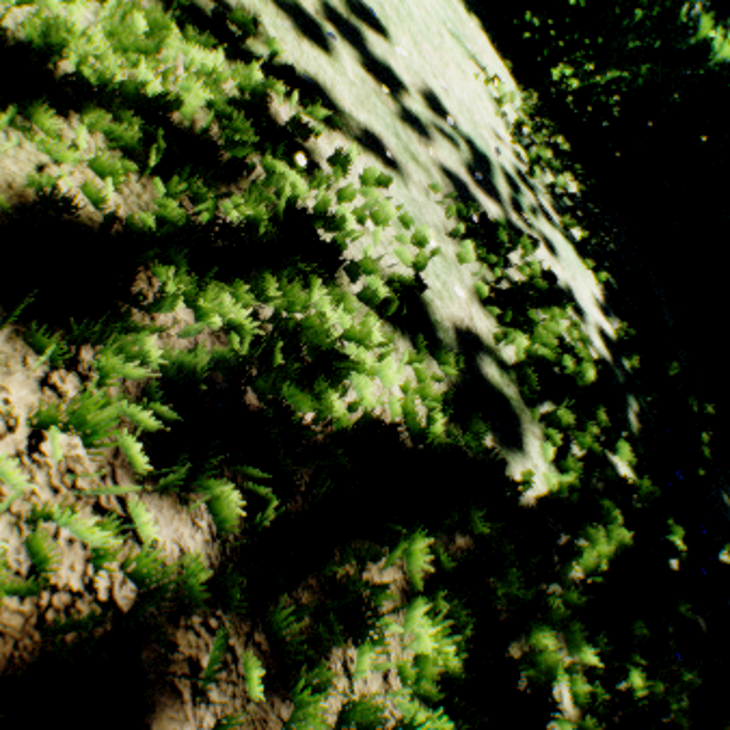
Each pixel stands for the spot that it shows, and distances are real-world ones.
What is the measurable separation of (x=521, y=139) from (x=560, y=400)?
3.65 meters

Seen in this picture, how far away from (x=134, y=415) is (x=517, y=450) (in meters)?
1.84

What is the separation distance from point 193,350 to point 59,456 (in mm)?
461

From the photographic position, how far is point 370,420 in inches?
84.2

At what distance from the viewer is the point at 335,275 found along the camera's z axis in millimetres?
2447

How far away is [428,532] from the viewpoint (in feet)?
7.13

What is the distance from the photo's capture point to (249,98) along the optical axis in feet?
8.57

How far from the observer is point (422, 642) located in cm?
192

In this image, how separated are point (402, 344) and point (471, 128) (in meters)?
3.01

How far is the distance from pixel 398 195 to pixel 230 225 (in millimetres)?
1418

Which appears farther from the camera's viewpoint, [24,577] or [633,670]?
[633,670]

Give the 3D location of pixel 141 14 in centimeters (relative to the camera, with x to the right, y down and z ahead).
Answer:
(-77, -120, 223)

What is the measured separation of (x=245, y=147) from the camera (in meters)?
2.38

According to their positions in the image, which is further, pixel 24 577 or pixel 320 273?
pixel 320 273

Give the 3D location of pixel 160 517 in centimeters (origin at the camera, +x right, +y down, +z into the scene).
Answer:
(-43, 31, 150)

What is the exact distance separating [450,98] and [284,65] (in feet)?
7.65

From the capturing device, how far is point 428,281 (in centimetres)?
303

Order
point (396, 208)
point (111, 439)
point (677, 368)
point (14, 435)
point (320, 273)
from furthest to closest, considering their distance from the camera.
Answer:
1. point (677, 368)
2. point (396, 208)
3. point (320, 273)
4. point (111, 439)
5. point (14, 435)

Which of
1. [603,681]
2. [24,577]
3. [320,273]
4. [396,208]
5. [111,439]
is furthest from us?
[396,208]

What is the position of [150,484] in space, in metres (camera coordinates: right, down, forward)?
(-0.46, 0.25, 1.51)

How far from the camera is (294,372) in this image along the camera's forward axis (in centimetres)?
194

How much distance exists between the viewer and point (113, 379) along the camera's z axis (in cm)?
148
